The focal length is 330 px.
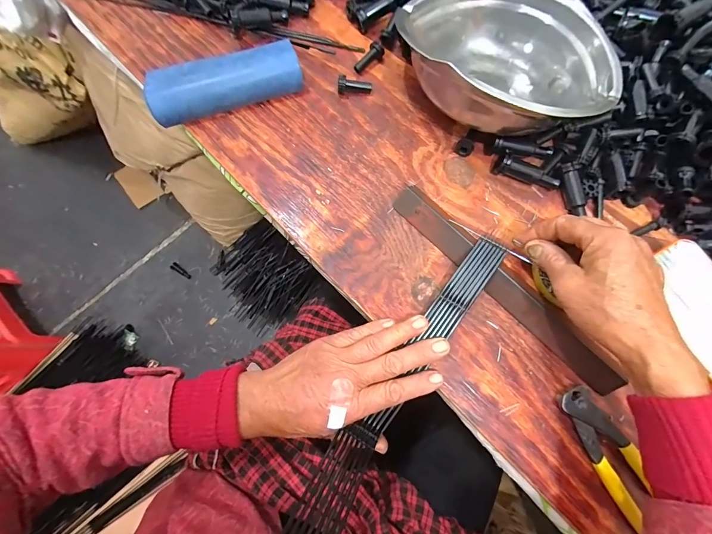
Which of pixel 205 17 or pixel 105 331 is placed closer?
pixel 205 17

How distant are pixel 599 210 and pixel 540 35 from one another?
19.0 cm

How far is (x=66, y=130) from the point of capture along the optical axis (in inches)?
42.50

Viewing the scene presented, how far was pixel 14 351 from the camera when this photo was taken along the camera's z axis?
0.91 m

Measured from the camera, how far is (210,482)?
0.40 m

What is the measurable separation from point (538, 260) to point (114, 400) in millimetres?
382

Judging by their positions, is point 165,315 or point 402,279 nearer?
point 402,279

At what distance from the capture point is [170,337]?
3.423 feet

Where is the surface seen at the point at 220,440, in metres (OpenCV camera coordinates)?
(-0.112, 0.143, 0.275)

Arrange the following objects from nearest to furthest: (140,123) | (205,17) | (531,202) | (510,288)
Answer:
1. (510,288)
2. (531,202)
3. (205,17)
4. (140,123)

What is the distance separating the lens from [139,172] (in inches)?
46.42

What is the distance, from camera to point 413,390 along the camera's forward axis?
295 millimetres

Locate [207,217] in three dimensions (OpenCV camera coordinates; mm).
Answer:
(-450, -150, 1006)

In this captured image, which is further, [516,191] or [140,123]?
[140,123]

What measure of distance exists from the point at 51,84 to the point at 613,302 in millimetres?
1136

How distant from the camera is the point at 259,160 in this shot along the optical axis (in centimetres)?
36.1

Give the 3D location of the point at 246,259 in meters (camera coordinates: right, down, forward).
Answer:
(-0.321, -0.022, 0.980)

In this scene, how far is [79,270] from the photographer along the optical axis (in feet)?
3.56

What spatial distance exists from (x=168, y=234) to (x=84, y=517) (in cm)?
82.5

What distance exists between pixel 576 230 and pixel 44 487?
1.499 feet

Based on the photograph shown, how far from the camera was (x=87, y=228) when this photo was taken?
1.09 meters

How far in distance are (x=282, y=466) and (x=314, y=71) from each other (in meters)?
0.45

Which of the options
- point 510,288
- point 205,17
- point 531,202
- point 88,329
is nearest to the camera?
point 510,288
